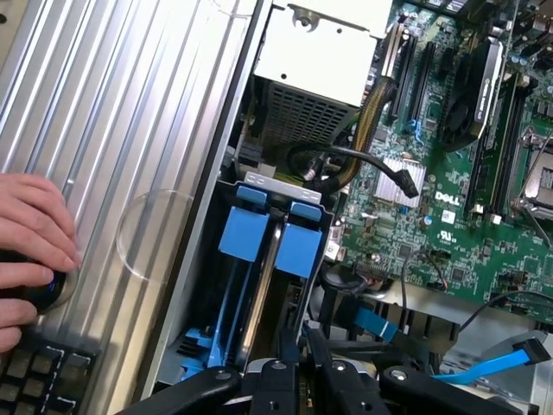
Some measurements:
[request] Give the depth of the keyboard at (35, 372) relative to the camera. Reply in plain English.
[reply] The keyboard at (35, 372) has a depth from the camera of 28.8 centimetres.
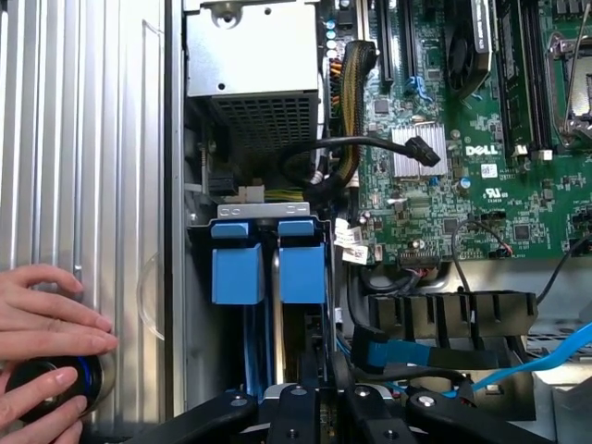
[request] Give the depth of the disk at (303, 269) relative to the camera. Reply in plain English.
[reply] The disk at (303, 269) has a depth from the camera of 17.0 centimetres.
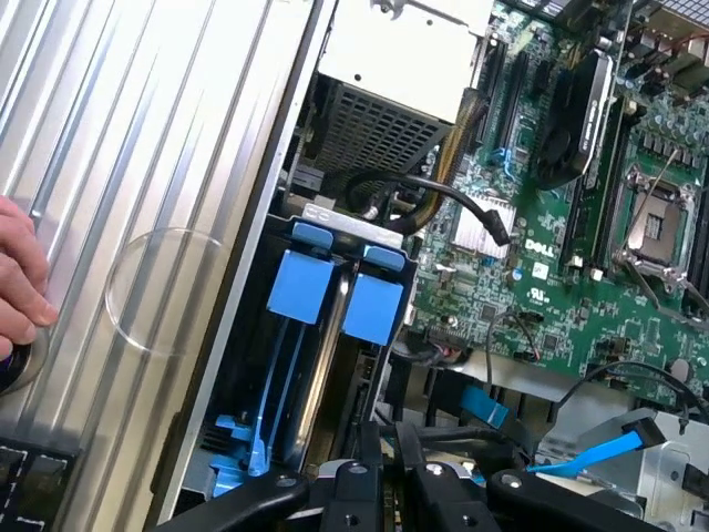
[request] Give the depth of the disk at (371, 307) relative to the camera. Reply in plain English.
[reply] The disk at (371, 307) has a depth from the camera of 18.2 centimetres.
